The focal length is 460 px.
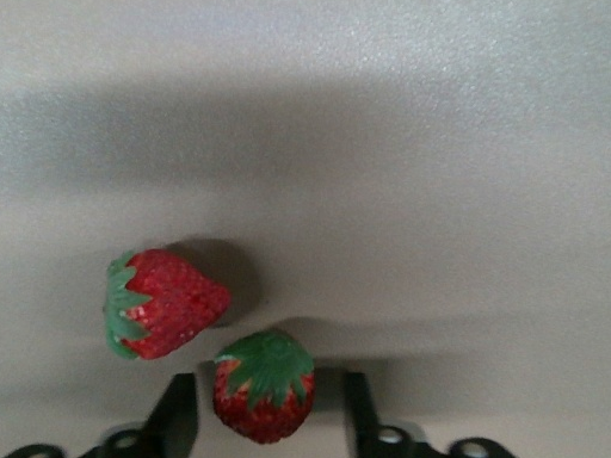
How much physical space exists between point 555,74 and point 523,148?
0.069 feet

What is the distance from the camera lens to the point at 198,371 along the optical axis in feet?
0.520

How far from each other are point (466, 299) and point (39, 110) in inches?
5.60

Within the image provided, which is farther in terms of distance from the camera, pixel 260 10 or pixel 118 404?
pixel 118 404

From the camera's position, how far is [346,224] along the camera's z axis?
14.1 cm

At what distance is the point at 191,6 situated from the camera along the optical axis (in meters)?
0.125

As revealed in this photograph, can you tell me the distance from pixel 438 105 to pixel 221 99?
0.202 feet

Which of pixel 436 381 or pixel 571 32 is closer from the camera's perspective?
pixel 571 32

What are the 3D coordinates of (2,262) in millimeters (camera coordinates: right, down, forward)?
(-100, 11, 150)

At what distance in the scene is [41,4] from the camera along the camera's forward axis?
12.7cm

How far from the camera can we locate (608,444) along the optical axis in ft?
0.520

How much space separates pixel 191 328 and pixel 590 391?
0.431 feet

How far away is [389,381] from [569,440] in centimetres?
6.6

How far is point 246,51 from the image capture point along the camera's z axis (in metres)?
0.128

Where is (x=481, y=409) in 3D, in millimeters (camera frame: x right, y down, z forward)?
(60, 62, 157)

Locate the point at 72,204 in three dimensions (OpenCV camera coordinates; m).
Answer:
(-0.073, -0.008, 0.143)

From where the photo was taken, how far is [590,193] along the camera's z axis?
0.443 feet

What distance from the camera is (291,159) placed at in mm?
136

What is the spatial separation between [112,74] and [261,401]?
103mm

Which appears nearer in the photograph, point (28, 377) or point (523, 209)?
point (523, 209)

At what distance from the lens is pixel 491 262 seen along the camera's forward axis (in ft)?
0.467
